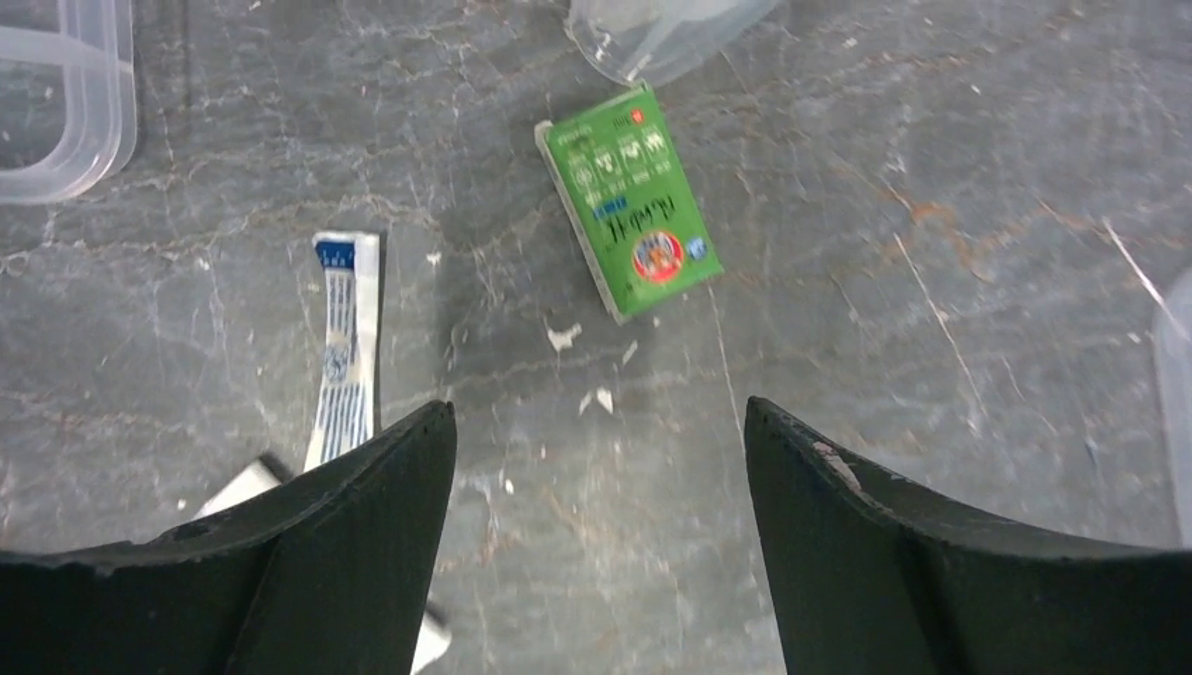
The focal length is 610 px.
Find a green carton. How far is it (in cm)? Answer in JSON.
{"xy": [610, 155], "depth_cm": 16.9}
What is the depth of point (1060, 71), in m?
0.214
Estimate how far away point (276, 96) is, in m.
0.169
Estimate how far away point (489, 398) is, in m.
0.193
